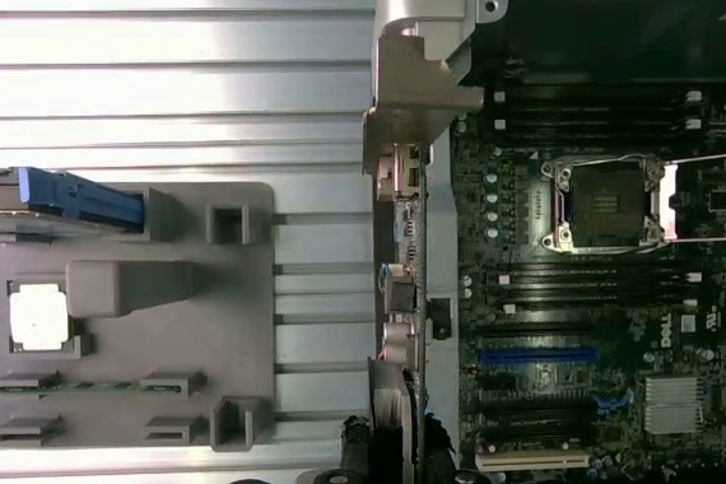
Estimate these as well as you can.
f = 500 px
Edge to edge, the CPU socket spans 3.3 inches.
The CPU socket located at 604,196 and the motherboard located at 620,340 sit about 4.5 inches from each other.
